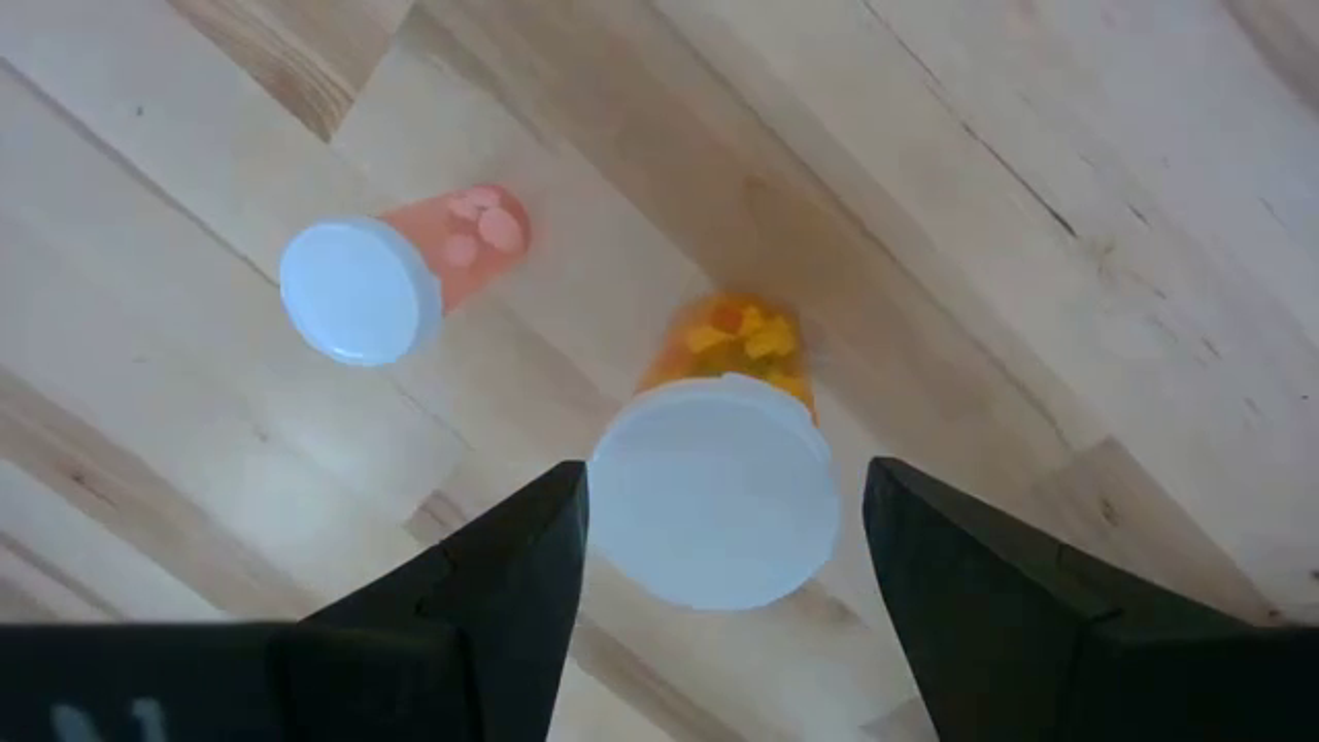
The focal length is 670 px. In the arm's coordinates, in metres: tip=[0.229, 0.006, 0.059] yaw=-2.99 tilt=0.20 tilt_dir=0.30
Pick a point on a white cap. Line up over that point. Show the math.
White cap: pixel (709, 491)
Going straight down, the gripper lands at: (728, 473)
Gap right in the image ≈ -0.004 m
Gap up in the image ≈ -0.004 m
Image right, in the arm's axes = (cos(yaw), sin(yaw)) = (cos(-2.99), sin(-2.99)) = (-0.989, -0.151)
Image up, in the arm's axes = (-sin(yaw), cos(yaw)) = (0.151, -0.989)
Move = gap right × image right + gap up × image up = -0.004 × (-0.989, -0.151) + (-0.004) × (0.151, -0.989) = (0.003, 0.005) m
New position = tip + move = (0.229, 0.006) + (0.003, 0.005) = (0.232, 0.011) m
Distance to move = √(0.003² + 0.005²) = 0.006 m
Already lined up (within 0.02 m)? 0.006 < 0.02, so yes
